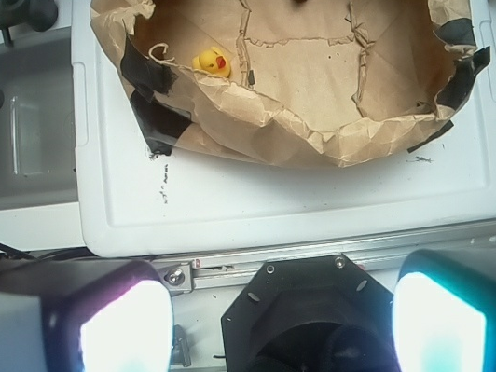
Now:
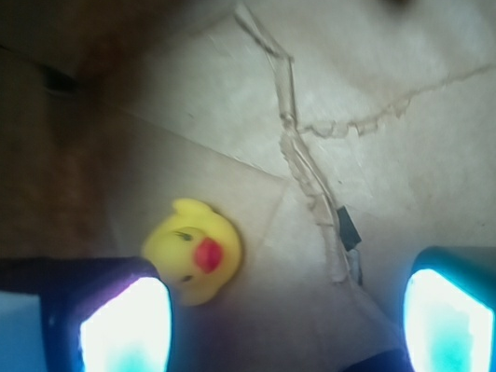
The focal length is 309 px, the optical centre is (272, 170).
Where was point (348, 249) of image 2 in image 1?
[249, 84]
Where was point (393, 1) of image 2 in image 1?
[295, 2]
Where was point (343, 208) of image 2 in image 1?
[252, 70]
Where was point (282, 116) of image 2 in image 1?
[240, 30]
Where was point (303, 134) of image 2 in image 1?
[246, 40]
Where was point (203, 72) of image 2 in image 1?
[213, 3]
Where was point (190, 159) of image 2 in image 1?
[197, 37]
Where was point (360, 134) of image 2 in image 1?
[266, 47]
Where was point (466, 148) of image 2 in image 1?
[301, 63]
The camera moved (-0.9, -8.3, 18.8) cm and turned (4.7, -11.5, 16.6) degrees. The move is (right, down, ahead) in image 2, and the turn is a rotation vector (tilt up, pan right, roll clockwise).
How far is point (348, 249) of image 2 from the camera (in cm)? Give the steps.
In image 1: (249, 84)
Lens distortion: small
With the camera's turn undone = (249, 84) rotated by (-4.7, 11.5, -16.6) degrees = (291, 112)
Parallax in y = 112 - 249 = -137 px
Pixels from centre = 112 - 170 = -58 px
Depth = (focal length * move down - pixels from centre * move ahead) / parallax = (309 * (-8.3) - (-58) * 18.8) / (-137) = (-2564.7 - (-1090.4)) / (-137) = -1474.3 / (-137) = 10.8 cm
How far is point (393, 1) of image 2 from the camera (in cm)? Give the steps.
In image 1: (295, 2)
Lens distortion: too large to triangulate
Depth by eye ≈ 11.4 cm
